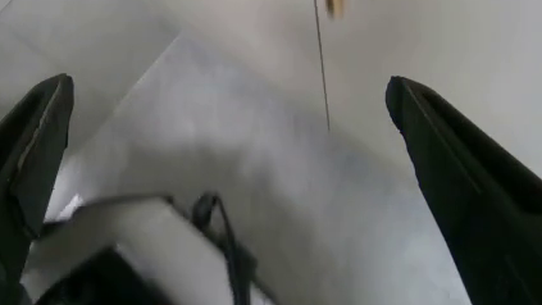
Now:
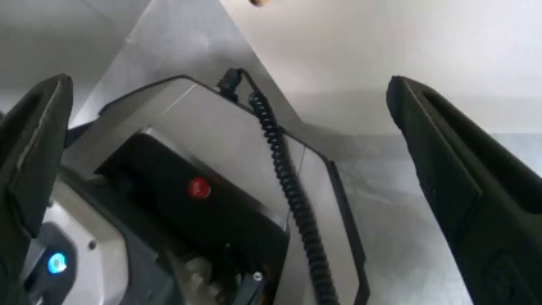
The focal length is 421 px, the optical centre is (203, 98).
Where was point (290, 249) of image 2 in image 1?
out of view
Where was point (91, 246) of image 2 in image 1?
out of view
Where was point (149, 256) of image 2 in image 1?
out of view
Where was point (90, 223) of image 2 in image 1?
out of view
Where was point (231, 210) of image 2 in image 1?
out of view
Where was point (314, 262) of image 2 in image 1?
out of view
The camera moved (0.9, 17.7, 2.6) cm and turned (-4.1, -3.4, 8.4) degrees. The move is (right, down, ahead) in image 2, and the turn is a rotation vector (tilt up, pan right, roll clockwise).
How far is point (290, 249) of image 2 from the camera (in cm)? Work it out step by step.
Same point in image 1: out of view, so can't triangulate
Estimated depth: about 62.9 cm
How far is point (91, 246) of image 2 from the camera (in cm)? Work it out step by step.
Same point in image 1: out of view, so can't triangulate
Estimated depth: about 47.3 cm
